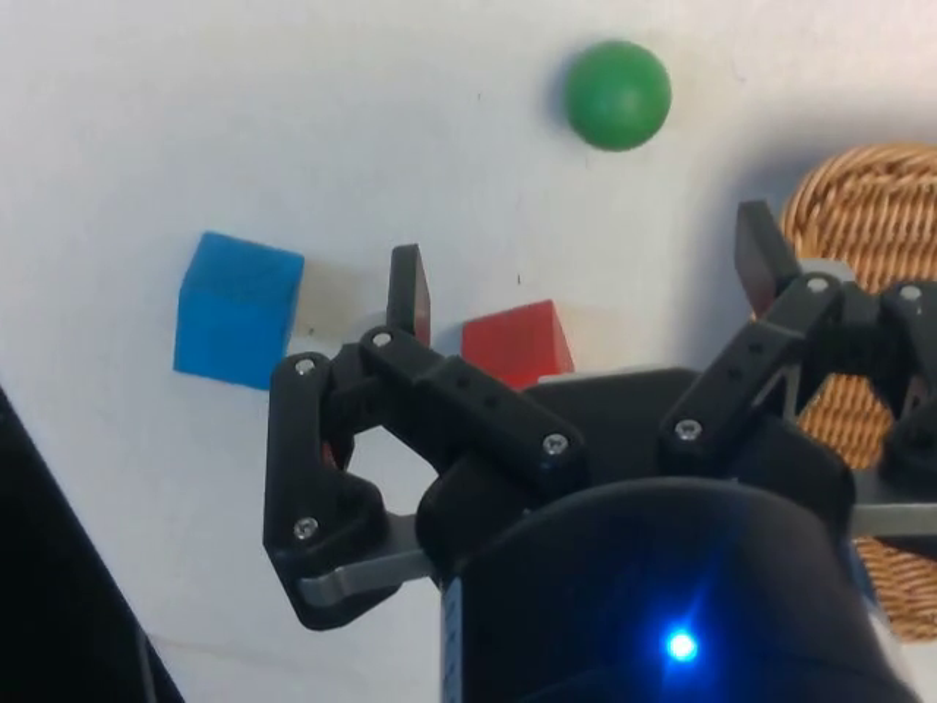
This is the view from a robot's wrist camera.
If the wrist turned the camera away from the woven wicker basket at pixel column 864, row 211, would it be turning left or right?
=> left
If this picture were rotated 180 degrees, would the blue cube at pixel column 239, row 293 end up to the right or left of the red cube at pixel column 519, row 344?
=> right
